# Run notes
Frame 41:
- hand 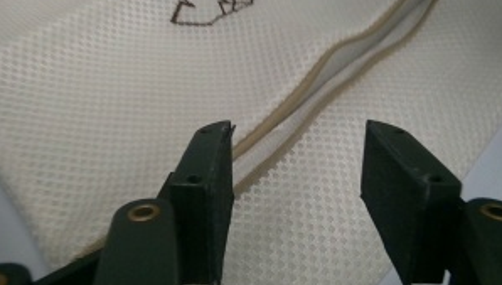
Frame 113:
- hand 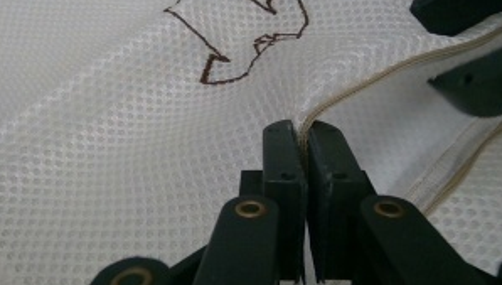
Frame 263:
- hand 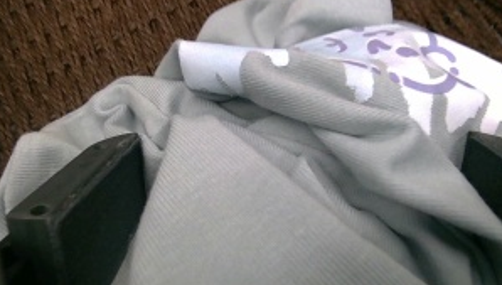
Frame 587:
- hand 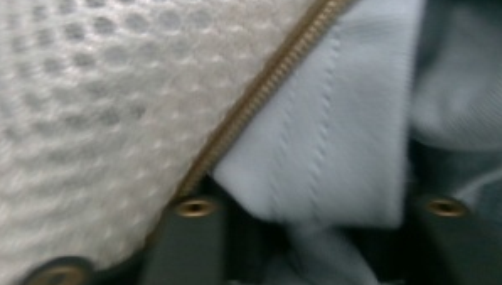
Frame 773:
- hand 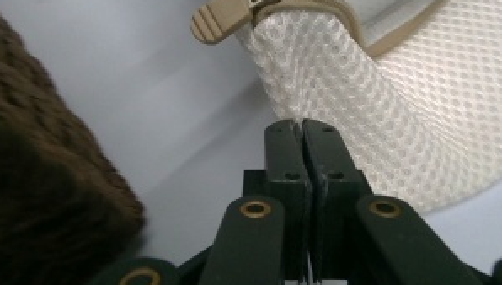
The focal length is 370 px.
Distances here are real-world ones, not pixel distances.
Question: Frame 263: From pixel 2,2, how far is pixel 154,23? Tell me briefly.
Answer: The distance of pixel 2,2 from pixel 154,23 is about 98 mm.

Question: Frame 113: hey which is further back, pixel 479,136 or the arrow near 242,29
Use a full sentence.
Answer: Measured from the camera, the farther of pixel 479,136 and the arrow near 242,29 is the arrow near 242,29.

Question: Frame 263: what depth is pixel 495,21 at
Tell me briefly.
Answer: Along the camera's viewing axis, pixel 495,21 is 165 mm out.

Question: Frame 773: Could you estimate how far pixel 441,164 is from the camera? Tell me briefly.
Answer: Pixel 441,164 appears at a camera distance of 137 mm.

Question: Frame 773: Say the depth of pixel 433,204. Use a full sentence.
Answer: The estimated depth of pixel 433,204 from the camera is 133 mm.

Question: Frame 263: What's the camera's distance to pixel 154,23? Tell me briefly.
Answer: The camera is separated from pixel 154,23 by 198 mm.

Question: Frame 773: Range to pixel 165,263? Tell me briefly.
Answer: From the lens, pixel 165,263 is about 62 mm away.

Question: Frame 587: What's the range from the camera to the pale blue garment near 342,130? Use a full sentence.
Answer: The range from the camera to the pale blue garment near 342,130 is 72 mm.

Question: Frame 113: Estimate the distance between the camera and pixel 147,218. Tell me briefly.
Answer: The range from the camera to pixel 147,218 is 135 mm.

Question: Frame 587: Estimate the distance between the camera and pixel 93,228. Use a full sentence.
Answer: From where the picture was taken, pixel 93,228 is about 83 mm away.

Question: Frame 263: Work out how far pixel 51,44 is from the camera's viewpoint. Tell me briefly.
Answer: Along the camera's viewing axis, pixel 51,44 is 204 mm out.

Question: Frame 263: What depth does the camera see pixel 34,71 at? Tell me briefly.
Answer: The z-distance from the camera to pixel 34,71 is 198 mm.

